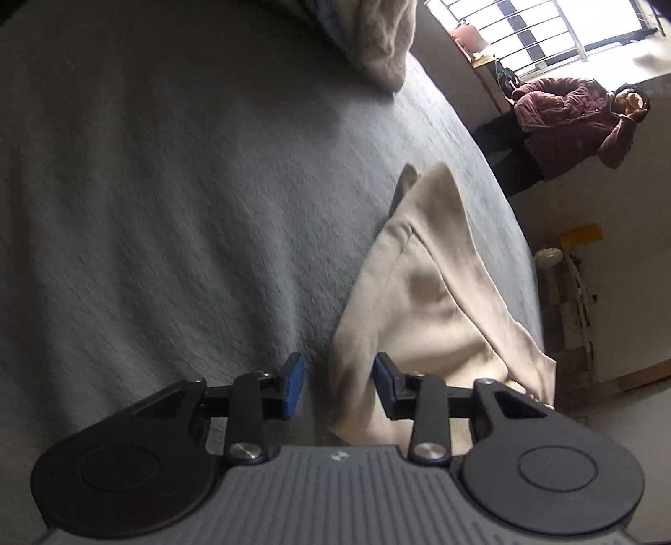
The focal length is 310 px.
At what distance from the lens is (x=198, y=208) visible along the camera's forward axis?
13.9cm

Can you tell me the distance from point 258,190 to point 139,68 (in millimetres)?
111

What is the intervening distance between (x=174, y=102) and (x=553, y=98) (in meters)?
1.543

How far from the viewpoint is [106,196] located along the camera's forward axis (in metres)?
0.104

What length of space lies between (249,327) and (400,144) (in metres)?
0.309

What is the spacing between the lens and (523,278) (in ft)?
2.451

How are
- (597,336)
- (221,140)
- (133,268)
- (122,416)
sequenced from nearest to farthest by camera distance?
(122,416) < (133,268) < (221,140) < (597,336)

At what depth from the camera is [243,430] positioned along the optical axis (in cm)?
6.8

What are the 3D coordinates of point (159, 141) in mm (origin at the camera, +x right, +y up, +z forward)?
(-90, 74, 127)

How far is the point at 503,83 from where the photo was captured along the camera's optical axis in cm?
127.5

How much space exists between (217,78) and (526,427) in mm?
237

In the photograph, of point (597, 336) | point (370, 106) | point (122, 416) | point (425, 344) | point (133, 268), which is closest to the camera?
point (122, 416)

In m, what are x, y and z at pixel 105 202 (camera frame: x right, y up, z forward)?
(-0.099, 0.037, 0.103)

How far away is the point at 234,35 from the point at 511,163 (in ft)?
4.652

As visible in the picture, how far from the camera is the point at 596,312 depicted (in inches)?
61.16

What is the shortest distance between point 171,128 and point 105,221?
0.065 metres

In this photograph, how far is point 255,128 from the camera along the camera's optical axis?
17.9 cm

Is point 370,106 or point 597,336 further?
point 597,336

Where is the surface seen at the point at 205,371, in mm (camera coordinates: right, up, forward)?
(-56, -35, 122)

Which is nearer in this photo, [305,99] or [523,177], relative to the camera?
[305,99]

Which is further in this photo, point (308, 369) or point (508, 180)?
point (508, 180)

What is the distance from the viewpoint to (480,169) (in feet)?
2.412

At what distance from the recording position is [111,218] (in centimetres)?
10.5
